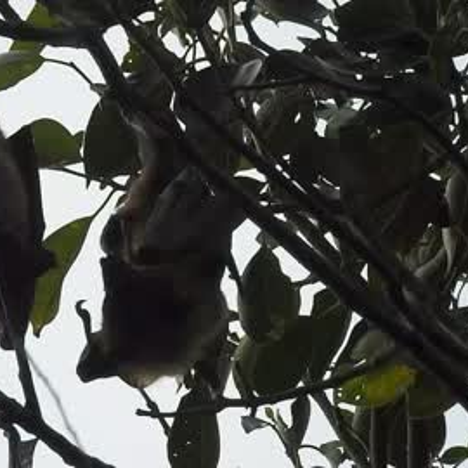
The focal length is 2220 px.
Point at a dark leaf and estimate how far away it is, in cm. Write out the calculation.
Position in the image: (58, 273)
Edges: (33, 331), (78, 219)
Size in the image = sqrt((78 - 33)^2 + (331 - 219)^2) = 121 px
Physical size: about 10.5 cm
Distance = focal length * physical size / size in the image = 2220 * 10.5 / 121 = 192.6 cm
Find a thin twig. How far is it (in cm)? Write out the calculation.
Position in the image: (279, 394)
Edges: (139, 415), (387, 361)
Size in the image = sqrt((387 - 139)^2 + (415 - 361)^2) = 254 px
Physical size: about 19.6 cm
Distance = focal length * physical size / size in the image = 2220 * 19.6 / 254 = 171.3 cm
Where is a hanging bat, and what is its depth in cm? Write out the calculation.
Position in the image: (155, 321)
Edges: (77, 373), (222, 274)
Size in the image = sqrt((222 - 77)^2 + (373 - 274)^2) = 176 px
Physical size: about 13.4 cm
Distance = focal length * physical size / size in the image = 2220 * 13.4 / 176 = 169.0 cm
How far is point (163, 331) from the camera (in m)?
1.729
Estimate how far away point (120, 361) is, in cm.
170.1
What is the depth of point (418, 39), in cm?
179.7
